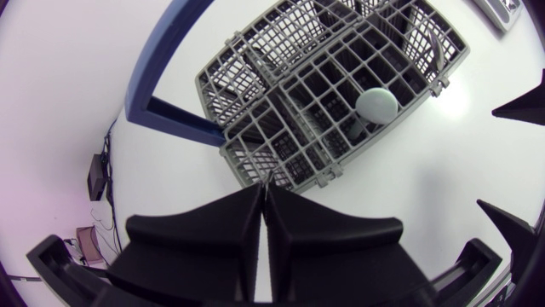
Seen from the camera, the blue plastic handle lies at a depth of 7.9 cm.
